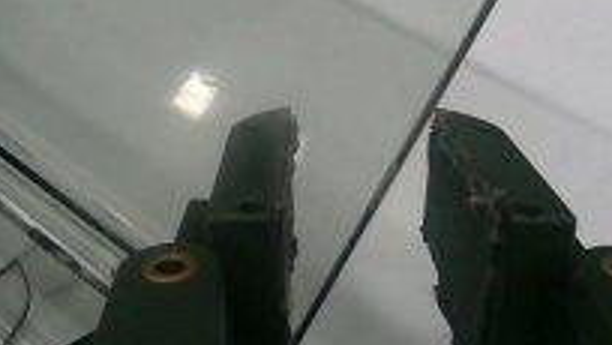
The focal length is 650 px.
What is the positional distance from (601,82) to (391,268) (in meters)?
0.117

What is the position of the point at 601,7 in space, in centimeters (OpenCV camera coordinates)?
(12.1, -6.7, 26.4)

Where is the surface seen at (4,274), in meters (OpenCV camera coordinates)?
(-0.073, 0.024, 0.157)

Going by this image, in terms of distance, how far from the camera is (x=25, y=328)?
0.492 feet

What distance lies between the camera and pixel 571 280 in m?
0.072

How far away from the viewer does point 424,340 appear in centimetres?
16.5

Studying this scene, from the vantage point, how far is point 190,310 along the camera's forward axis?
0.065 meters

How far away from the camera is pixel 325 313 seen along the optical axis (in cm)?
16.7

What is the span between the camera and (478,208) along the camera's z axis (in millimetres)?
81

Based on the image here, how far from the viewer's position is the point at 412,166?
0.200 metres

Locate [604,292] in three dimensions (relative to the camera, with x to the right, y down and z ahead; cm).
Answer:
(3.1, 1.2, 6.8)

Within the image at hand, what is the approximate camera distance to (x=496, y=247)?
0.076 metres

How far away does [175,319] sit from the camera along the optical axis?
6.3cm
